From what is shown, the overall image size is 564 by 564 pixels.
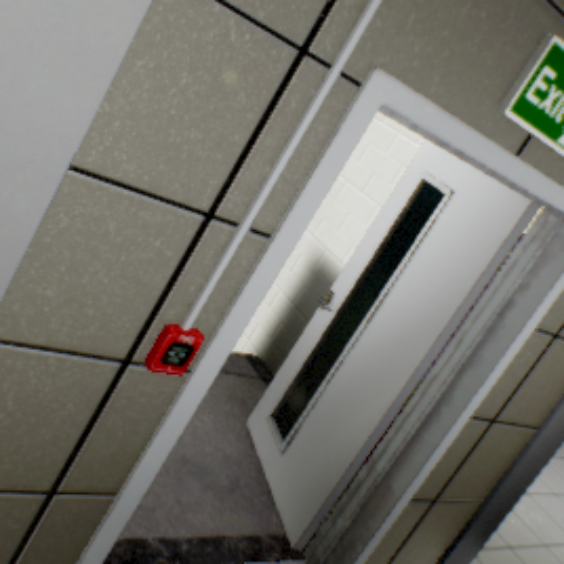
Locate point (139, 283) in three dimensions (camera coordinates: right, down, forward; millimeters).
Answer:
(-389, -6, 1826)

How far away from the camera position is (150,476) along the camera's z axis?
2.26m

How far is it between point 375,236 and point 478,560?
2.21m

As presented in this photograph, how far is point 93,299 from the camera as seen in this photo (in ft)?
5.84

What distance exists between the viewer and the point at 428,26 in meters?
1.82

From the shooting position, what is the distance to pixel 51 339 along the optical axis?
179cm

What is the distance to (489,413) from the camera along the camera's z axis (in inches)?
127

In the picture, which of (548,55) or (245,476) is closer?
(548,55)

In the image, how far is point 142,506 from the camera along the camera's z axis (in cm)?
321

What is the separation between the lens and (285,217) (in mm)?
1939

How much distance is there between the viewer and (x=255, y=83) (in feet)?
5.43

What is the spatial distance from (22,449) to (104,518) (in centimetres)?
47

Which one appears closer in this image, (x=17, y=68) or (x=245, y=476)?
(x=17, y=68)

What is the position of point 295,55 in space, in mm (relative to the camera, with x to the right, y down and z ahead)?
(33, -583, 1668)

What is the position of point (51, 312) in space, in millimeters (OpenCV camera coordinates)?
(-599, 71, 1739)

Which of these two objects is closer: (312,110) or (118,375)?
(312,110)

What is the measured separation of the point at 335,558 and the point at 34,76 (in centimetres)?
280

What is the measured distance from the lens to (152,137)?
1600mm

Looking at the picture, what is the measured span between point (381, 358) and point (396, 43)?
76.4 inches

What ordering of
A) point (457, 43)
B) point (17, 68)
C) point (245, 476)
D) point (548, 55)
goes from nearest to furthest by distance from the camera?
point (17, 68)
point (457, 43)
point (548, 55)
point (245, 476)

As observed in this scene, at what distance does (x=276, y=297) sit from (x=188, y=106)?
376 centimetres

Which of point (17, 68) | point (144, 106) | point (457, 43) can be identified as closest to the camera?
point (17, 68)

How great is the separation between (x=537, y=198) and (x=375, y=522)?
5.45 feet
